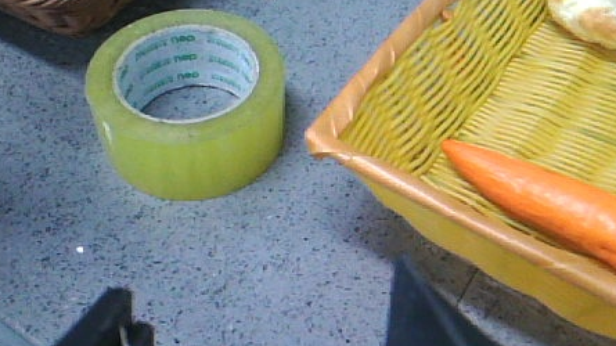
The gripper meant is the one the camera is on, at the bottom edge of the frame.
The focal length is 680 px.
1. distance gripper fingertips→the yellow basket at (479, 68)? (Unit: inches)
13.0 in
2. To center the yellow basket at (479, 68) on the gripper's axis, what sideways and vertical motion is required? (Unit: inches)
right 5.1 in, down 1.1 in
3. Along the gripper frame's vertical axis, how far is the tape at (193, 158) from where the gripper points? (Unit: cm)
down 6.0 cm
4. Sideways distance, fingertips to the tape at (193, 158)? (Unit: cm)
left 3.5 cm
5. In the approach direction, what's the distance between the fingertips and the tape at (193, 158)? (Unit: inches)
9.1 in
